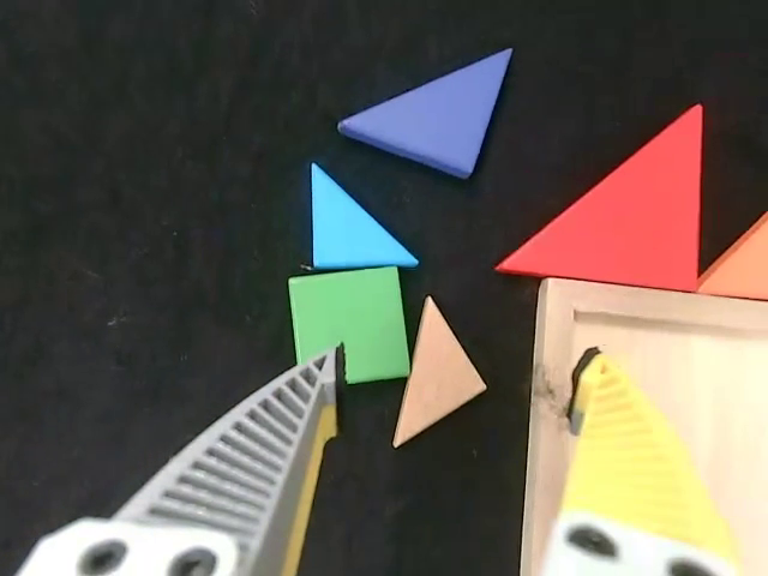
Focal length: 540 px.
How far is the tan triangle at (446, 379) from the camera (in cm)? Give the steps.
Physical size ~ 2.4 cm
Edges: (412, 372), (485, 388)
Size in pixels = sqrt((485 - 412)**2 + (388 - 372)**2) = 75 px
Depth = focal length * physical size / size in pixels = 540 * 2.4 / 75 = 17.3 cm
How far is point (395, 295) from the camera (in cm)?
17.3
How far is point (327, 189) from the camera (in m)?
0.18
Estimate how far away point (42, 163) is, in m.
0.18
